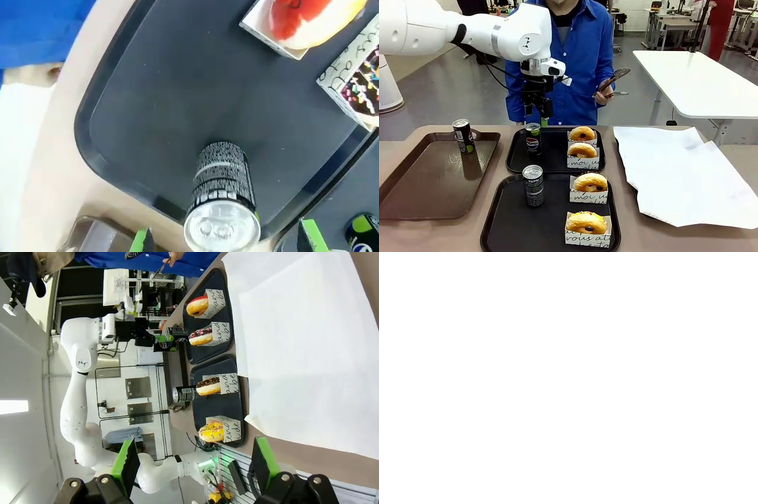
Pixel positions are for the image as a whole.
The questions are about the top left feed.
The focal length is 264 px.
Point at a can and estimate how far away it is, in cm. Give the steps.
Location: (222, 199)
Endpoints: (192, 199), (255, 199)
Apparent span = 255 − 192 = 63 px
True span ≈ 4.2 cm
Distance = focal length × true span ÷ apparent span = 264 × 4.2 ÷ 63 = 17.6 cm
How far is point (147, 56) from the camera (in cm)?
22.8
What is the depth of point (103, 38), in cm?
22.1
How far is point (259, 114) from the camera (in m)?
0.251
